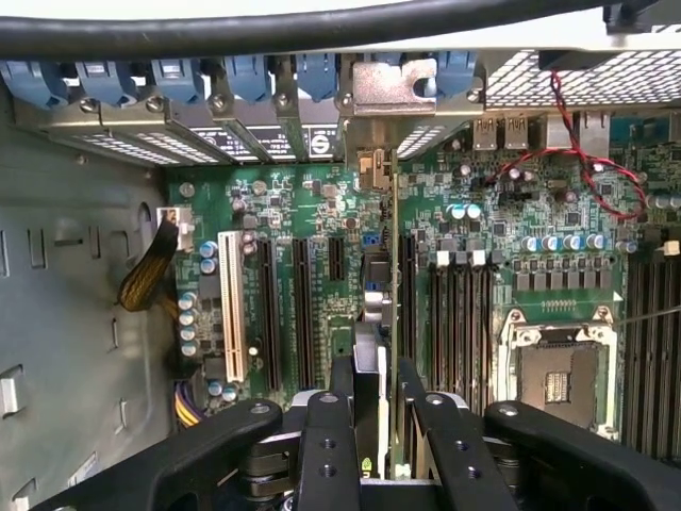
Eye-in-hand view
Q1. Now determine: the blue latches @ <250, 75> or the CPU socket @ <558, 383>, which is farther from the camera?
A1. The CPU socket

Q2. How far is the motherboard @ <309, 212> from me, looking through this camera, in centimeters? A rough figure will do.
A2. 25 cm

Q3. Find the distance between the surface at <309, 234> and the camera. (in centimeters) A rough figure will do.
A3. 25 cm

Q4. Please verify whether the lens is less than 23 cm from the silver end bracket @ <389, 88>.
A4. Yes

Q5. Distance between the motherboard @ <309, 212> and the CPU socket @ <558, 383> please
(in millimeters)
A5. 188 mm

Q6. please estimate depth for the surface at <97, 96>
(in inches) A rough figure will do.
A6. 5 in

